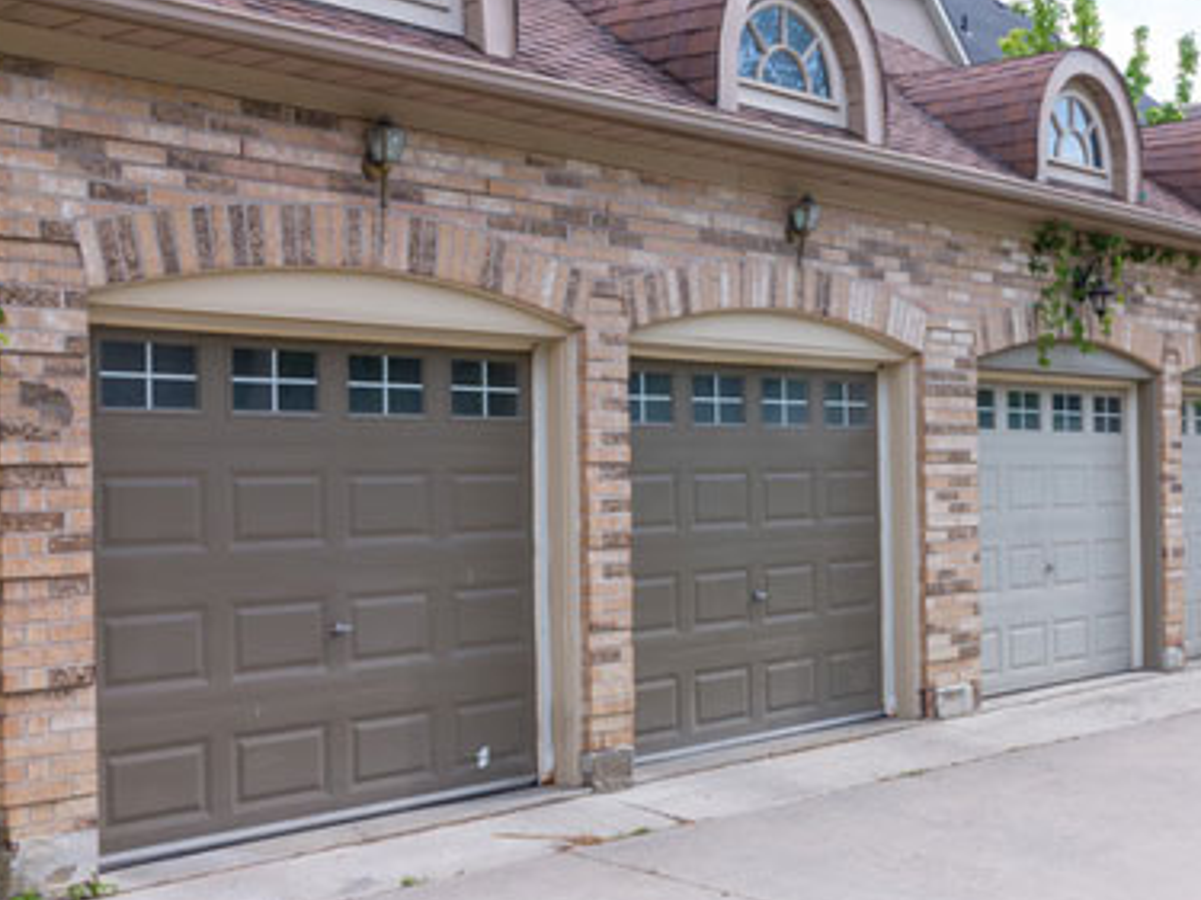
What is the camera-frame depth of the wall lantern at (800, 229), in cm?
932.0
